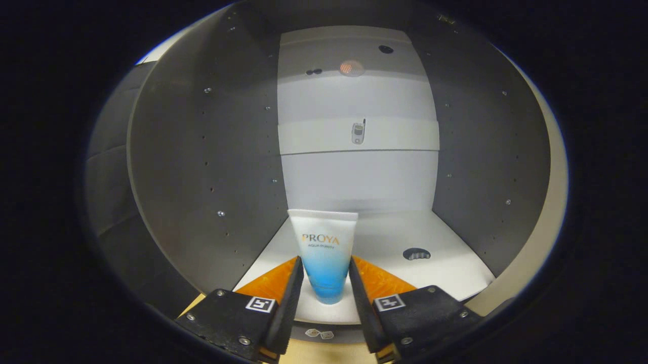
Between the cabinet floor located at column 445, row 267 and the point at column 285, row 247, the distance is 24.8 cm.
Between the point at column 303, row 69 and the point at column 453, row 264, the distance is 46.6 cm.
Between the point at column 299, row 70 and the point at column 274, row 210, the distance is 32.9 cm.
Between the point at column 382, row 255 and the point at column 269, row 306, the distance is 18.9 cm.
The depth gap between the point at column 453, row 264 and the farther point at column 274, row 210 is 14.8 cm.
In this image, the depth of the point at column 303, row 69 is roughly 24.8 cm.
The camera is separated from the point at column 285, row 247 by 25.0 cm.
